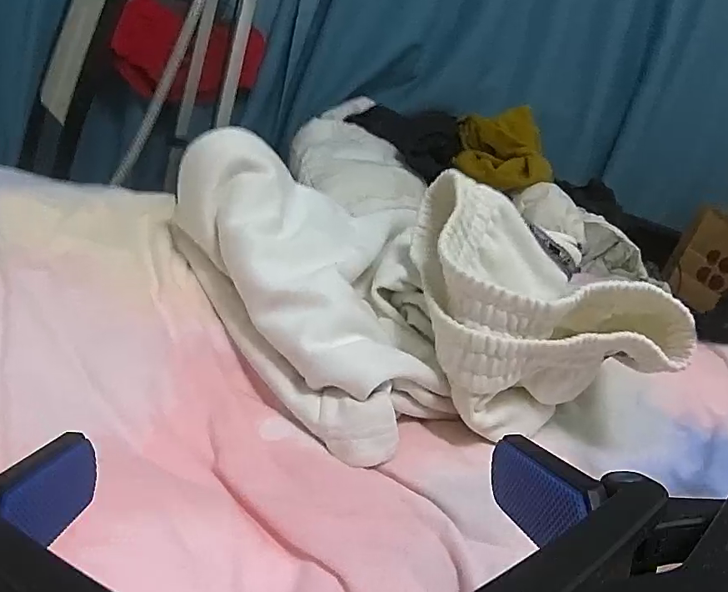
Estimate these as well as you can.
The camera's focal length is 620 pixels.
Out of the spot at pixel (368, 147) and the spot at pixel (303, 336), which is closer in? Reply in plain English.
For the spot at pixel (368, 147) versus the spot at pixel (303, 336), closer to the camera is the spot at pixel (303, 336).
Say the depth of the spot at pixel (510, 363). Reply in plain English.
The range from the camera to the spot at pixel (510, 363) is 0.388m.
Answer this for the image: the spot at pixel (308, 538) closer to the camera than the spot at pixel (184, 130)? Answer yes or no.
Yes
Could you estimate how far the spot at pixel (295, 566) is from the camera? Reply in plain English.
The scene depth at the spot at pixel (295, 566) is 0.292m.
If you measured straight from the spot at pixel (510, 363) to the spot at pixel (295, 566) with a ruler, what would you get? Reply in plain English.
Measured point to point, the spot at pixel (510, 363) and the spot at pixel (295, 566) are 0.183m apart.
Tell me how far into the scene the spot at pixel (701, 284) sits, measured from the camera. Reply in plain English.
Seen from the camera, the spot at pixel (701, 284) lies at a depth of 1.658m.
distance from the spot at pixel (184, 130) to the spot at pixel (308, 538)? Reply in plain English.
The actual distance between the spot at pixel (184, 130) and the spot at pixel (308, 538) is close to 1.359m.
